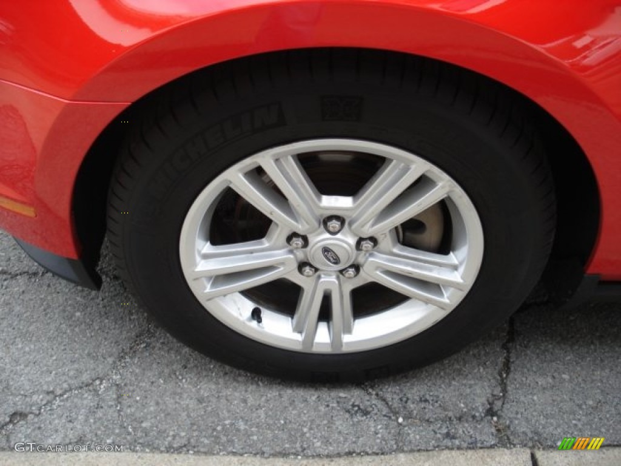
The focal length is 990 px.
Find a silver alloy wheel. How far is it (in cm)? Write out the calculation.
Position in the image: (331, 250)
Edges: (179, 253), (483, 245)
Size in the image = √((483 - 179)² + (253 - 245)²) = 304 px
Real size ≈ 47.2 cm
Depth = focal length · real size / size in the image = 990 · 47.2 / 304 = 153.7 cm
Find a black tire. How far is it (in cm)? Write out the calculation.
Position in the image: (313, 111)
Edges: (111, 192), (552, 183)
Size in the image = √((552 - 111)² + (192 - 183)²) = 441 px
Real size ≈ 62.7 cm
Depth = focal length · real size / size in the image = 990 · 62.7 / 441 = 140.8 cm
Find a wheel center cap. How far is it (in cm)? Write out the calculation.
Position in the image: (331, 254)
Edges: (309, 255), (353, 253)
Size in the image = √((353 - 309)² + (255 - 253)²) = 44 px
Real size ≈ 6.8 cm
Depth = focal length · real size / size in the image = 990 · 6.8 / 44 = 153.0 cm
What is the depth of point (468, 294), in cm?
154.8
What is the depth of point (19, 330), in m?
1.760
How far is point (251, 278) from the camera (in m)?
1.571
